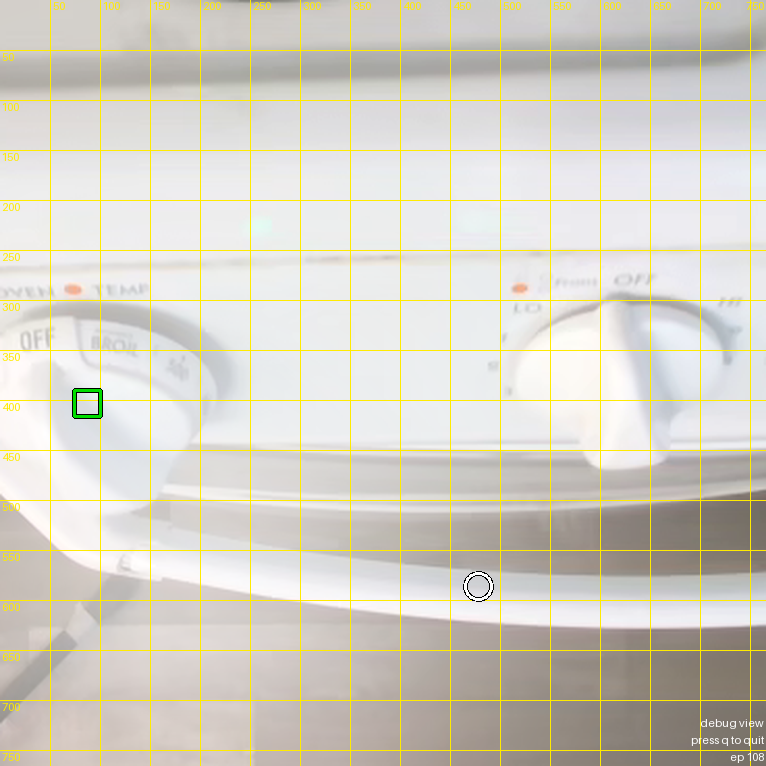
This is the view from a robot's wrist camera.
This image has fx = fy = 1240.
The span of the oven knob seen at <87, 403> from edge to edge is 2 inches.
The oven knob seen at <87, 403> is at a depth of 12 inches.
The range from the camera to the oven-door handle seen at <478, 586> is 15 inches.
